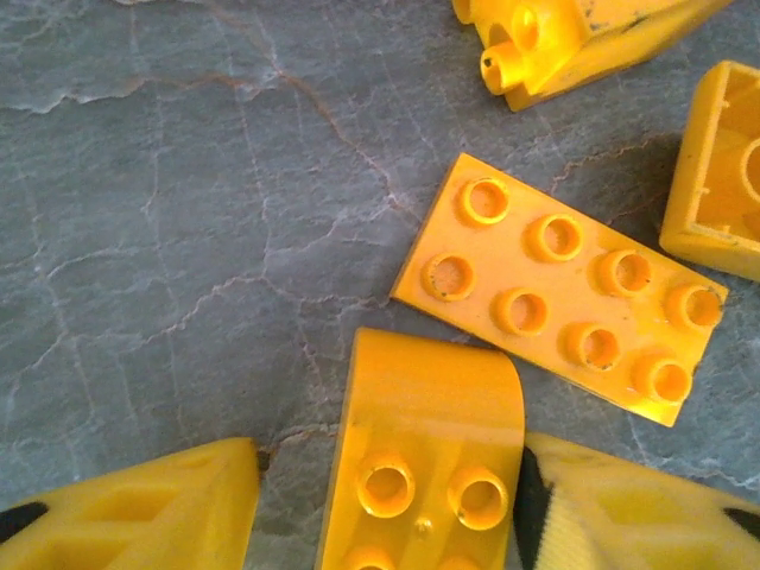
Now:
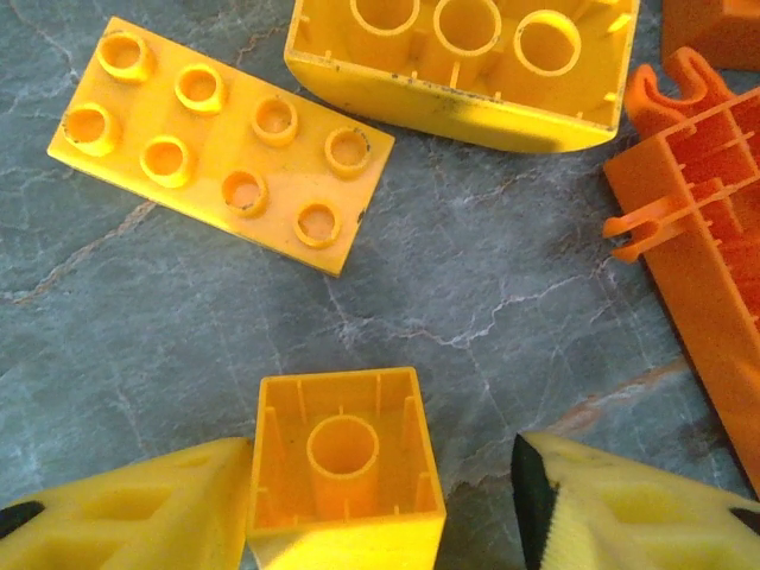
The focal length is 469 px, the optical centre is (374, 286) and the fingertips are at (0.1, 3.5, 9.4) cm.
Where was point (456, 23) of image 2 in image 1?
out of view
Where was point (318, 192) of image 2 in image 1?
[659, 344]
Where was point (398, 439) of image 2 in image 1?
out of view
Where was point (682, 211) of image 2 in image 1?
out of view
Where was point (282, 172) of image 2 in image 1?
[626, 323]
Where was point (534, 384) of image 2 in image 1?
out of view
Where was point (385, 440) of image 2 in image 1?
out of view
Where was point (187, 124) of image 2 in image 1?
[536, 270]
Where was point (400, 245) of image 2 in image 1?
[700, 384]
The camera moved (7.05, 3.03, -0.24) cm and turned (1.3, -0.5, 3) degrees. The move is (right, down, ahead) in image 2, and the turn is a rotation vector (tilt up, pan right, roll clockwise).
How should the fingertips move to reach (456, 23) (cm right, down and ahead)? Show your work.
In image 1: out of view, so can't triangulate
Depth ≈ 9.1 cm
Right of the camera = (x - centre x) * depth / focal length = (456 - 374) * 9.1 / 469 = 1.6 cm
Down from the camera = (y - centre y) * depth / focal length = (23 - 286) * 9.1 / 469 = -5.1 cm
From the fingertips = (right, down, depth) - fingertips = (1.6, -5.1, 9.1) - (0.1, 3.5, 9.4) = (1.5, -8.6, -0.3) cm
Between the fingers? no
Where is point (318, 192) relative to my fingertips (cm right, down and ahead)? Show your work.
In image 1: (659, 344)
Lens distortion: small
Without the rotation = (659, 344) rotated by (-1.3, 0.5, -3) degrees = (668, 340)
Disparity in x = 668 - 318 = 350 px
Pixels from centre = 668 - 374 = 294 px
Depth = (focal length * move right - pixels from centre * move ahead) / disparity = (469 * 7.05 - 294 * (-0.24)) / 350 = (3306.45 - (-70.56)) / 350 = 3377.01 / 350 = 9.6 cm
Right of the camera = (x - centre x) * depth / focal length = (318 - 374) * 9.6 / 469 = -1.1 cm
Down from the camera = (y - centre y) * depth / focal length = (192 - 286) * 9.6 / 469 = -1.9 cm
From the fingertips = (right, down, depth) - fingertips = (-1.1, -1.9, 9.6) - (0.1, 3.5, 9.4) = (-1.2, -5.4, 0.2) cm
Between the fingers? no
